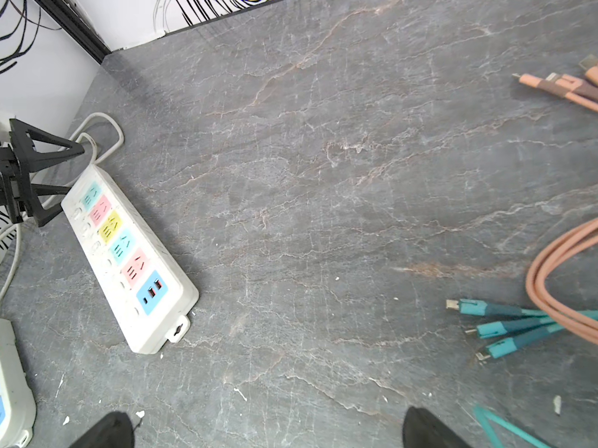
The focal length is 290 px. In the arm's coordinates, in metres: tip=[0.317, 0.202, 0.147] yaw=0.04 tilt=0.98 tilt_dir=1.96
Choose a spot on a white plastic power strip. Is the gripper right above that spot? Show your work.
White plastic power strip: pixel (150, 293)
Spot straight below the gripper: (351, 409)
Offset right in the picture ≈ -0.182 m
Offset up in the picture ≈ 0.098 m
Picture right, in the arm's axes = (cos(yaw), sin(yaw)) = (cos(0.04), sin(0.04)) = (0.999, 0.040)
Picture up, in the arm's axes = (-sin(yaw), cos(yaw)) = (-0.040, 0.999)
Move = offset right × picture right + offset up × picture up = -0.182 × (0.999, 0.040) + 0.098 × (-0.040, 0.999) = (-0.186, 0.091) m
Target = tip + move = (0.317, 0.202) + (-0.186, 0.091) = (0.131, 0.293) m
Distance to move = √((-0.186)² + 0.091²) = 0.207 m
Lined up (within 0.02 m)? 0.207 ≥ 0.02, so no
